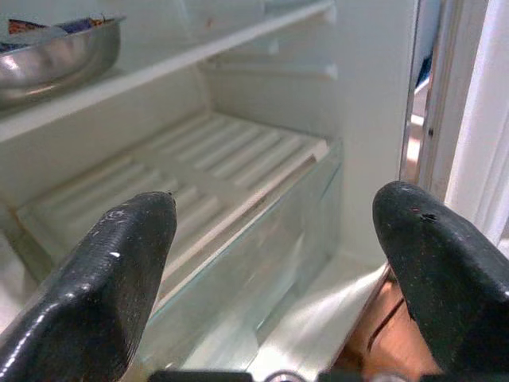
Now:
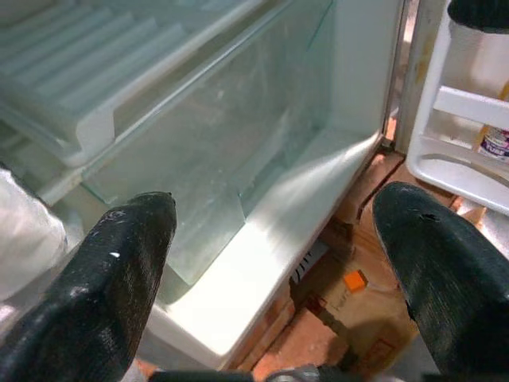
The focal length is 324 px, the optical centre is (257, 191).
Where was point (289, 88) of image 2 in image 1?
[305, 229]
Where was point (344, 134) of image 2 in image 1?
[354, 264]
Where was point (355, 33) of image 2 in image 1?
[361, 184]
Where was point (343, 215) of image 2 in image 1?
[356, 344]
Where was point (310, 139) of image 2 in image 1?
[322, 267]
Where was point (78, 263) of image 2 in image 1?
on the gripper
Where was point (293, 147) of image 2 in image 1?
[306, 276]
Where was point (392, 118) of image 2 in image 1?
hidden
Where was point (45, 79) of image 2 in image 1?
hidden
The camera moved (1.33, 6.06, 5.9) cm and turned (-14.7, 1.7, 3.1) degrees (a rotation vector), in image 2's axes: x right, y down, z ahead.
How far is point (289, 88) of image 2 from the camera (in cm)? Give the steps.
Match in image 1: (305, 229)
Lens distortion: small
With the camera's turn undone = (305, 229) rotated by (14.7, -1.7, -3.1) degrees = (295, 143)
Disparity in y = 143 − 88 = 55 px
Pixels from centre = 143 − 191 = -48 px
Depth = (focal length × move down − pixels from centre × move ahead) / disparity = (324 × 6.06 − (-48) × 5.9) / 55 = (1963.44 − (-283.2)) / 55 = 2246.64 / 55 = 40.8 cm
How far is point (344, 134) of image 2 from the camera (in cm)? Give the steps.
Match in image 1: (354, 264)
Lens distortion: small
With the camera's turn undone = (354, 264) rotated by (14.7, -1.7, -3.1) degrees = (343, 175)
Disparity in y = 175 − 134 = 41 px
Pixels from centre = 175 − 191 = -16 px
Depth = (focal length × move down − pixels from centre × move ahead) / disparity = (324 × 6.06 − (-16) × 5.9) / 41 = (1963.44 − (-94.4)) / 41 = 2057.84 / 41 = 50.2 cm
